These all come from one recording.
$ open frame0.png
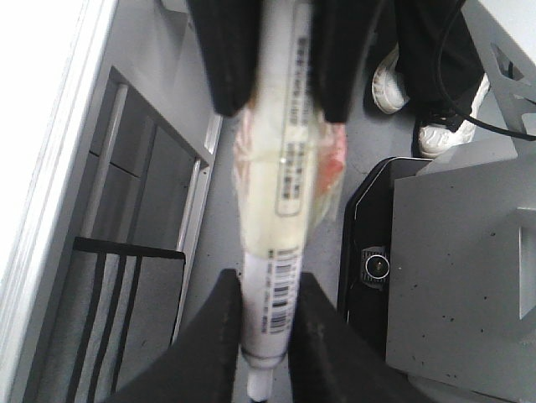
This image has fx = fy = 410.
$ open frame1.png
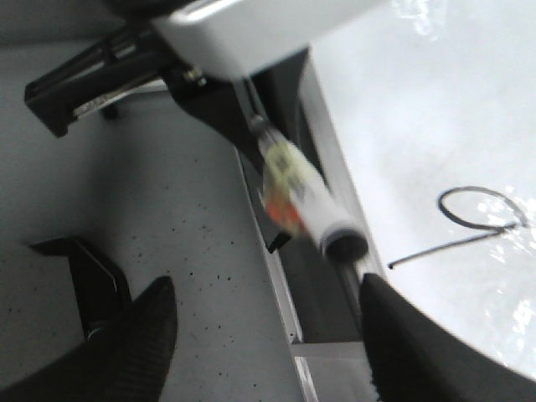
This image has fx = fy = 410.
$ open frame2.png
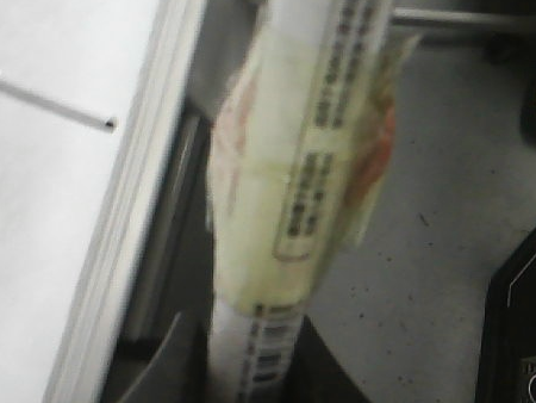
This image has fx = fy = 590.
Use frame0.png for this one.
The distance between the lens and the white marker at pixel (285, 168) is 8.7 centimetres.
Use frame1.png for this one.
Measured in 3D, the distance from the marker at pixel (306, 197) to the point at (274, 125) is 5.2 centimetres.
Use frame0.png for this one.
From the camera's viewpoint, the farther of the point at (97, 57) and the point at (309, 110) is the point at (97, 57).
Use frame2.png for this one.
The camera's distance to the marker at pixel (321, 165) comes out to 7.4 centimetres.
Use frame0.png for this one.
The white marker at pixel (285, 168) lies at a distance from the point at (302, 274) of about 3.8 centimetres.
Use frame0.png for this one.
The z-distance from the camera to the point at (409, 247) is 75.0 centimetres.
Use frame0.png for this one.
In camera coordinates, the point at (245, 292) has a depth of 10.1 centimetres.
